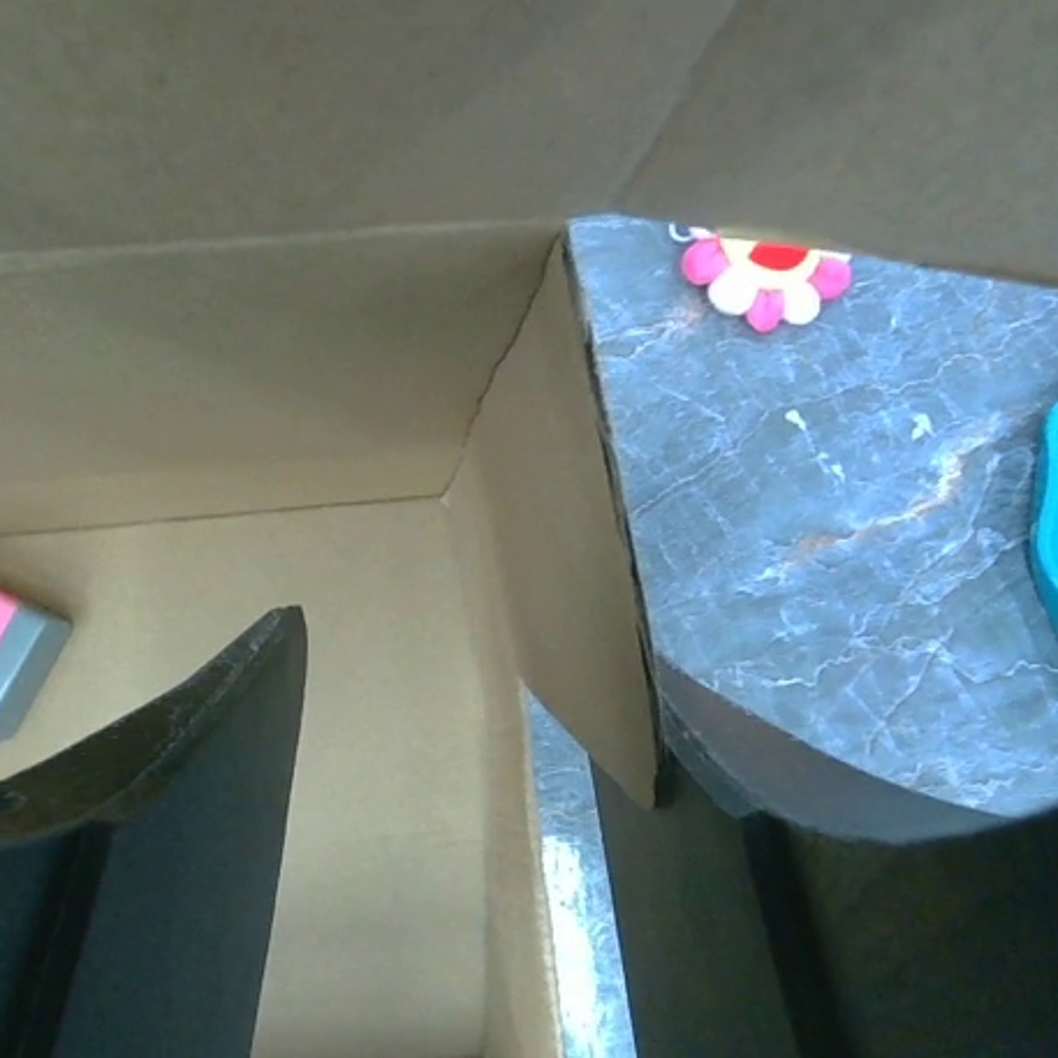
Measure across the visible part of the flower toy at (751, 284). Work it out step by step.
Real size ≈ 6.0 cm
Edge pixels: (681, 272), (834, 298)
Apparent size = √((834 − 681)² + (298 − 272)²) = 155 px
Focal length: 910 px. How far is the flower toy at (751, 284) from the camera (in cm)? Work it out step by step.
Depth = focal length × real size ÷ apparent size = 910 × 6.0 ÷ 155 = 35.2 cm
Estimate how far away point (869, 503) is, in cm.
32.7
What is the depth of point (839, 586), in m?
0.317
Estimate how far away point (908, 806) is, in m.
0.071
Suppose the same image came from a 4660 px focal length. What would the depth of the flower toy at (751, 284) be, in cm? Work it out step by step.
Depth = focal length × real size ÷ apparent size = 4660 × 6.0 ÷ 155 = 180.4 cm
